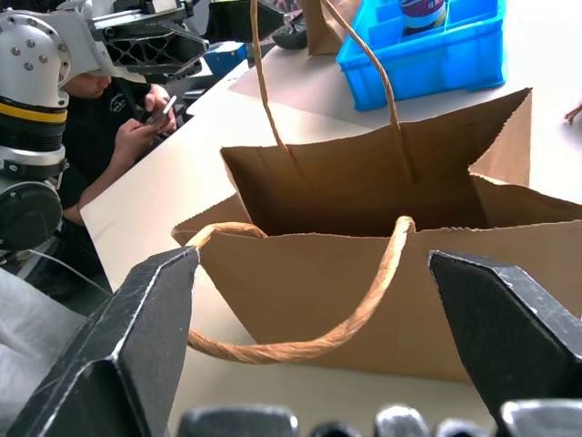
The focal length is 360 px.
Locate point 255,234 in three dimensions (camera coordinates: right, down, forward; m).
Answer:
(-0.019, 0.010, 0.216)

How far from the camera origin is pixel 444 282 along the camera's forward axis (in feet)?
0.314

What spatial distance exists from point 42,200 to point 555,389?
0.359m

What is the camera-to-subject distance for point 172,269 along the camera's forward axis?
8.1 centimetres

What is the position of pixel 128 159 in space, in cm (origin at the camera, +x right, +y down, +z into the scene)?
(-37.0, -13.8, 84.0)

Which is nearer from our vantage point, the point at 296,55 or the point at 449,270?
the point at 449,270

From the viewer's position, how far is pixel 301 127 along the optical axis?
0.535m

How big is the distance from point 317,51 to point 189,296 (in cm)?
67.6

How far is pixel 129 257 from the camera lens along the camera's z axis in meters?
0.515

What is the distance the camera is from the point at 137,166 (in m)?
0.724

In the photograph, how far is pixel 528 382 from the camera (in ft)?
0.211

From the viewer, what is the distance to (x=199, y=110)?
2.531 feet

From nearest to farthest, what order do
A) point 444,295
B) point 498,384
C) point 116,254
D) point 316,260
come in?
point 498,384 → point 444,295 → point 316,260 → point 116,254

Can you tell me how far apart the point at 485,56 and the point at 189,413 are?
0.475 metres

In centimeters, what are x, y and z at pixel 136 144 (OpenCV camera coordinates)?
(-34.5, -17.1, 82.6)

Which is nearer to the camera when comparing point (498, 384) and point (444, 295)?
point (498, 384)

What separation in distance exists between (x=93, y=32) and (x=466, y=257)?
0.941 ft

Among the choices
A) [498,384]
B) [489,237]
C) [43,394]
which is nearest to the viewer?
[43,394]

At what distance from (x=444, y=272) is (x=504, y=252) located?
62 mm

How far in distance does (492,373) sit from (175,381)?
6.7 cm

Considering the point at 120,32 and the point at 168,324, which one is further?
the point at 120,32

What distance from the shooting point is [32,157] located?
0.293 metres

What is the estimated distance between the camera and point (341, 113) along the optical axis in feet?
1.667
